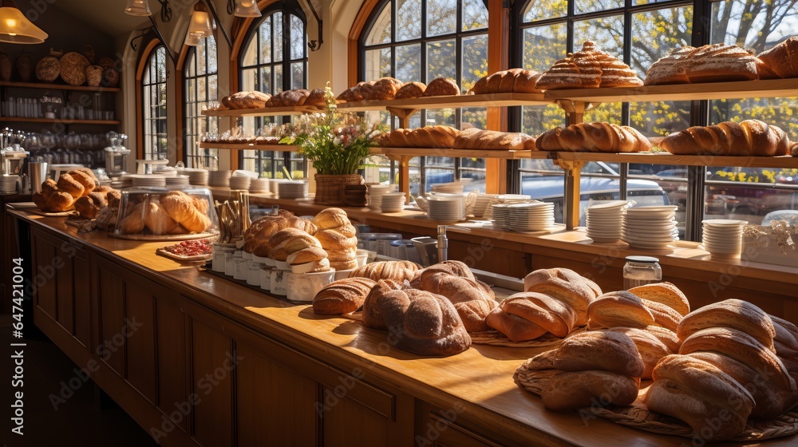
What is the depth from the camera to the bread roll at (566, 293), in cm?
165.9
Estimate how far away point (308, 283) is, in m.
2.070
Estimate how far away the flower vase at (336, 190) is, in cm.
494.9
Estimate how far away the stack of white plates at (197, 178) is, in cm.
688.7
